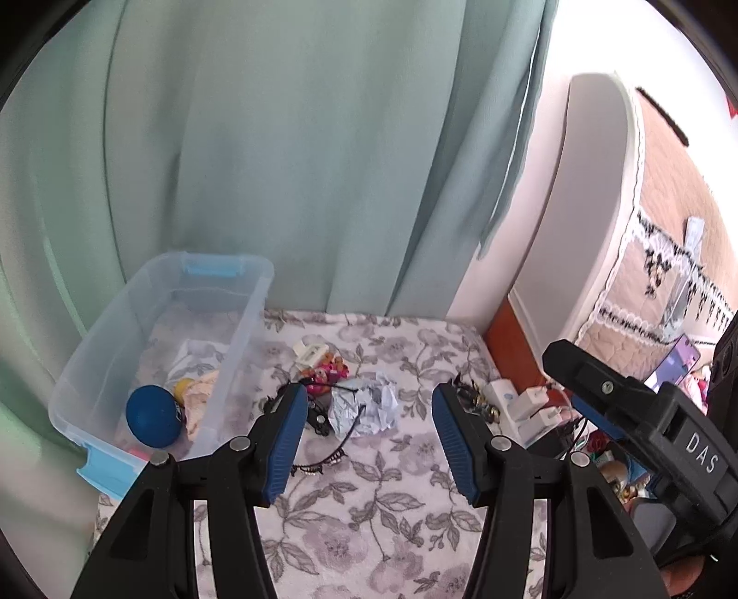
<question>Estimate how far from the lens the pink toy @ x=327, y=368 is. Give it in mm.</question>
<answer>418 mm</answer>
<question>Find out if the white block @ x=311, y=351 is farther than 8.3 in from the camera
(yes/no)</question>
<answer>yes</answer>
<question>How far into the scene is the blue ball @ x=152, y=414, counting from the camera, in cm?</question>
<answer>25.9 cm</answer>
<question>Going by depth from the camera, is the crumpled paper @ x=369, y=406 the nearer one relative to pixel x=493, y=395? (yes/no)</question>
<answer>yes</answer>
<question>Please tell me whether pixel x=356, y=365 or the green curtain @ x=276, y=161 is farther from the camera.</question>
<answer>pixel x=356, y=365</answer>
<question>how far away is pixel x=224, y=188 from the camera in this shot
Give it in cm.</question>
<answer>32.5 cm</answer>
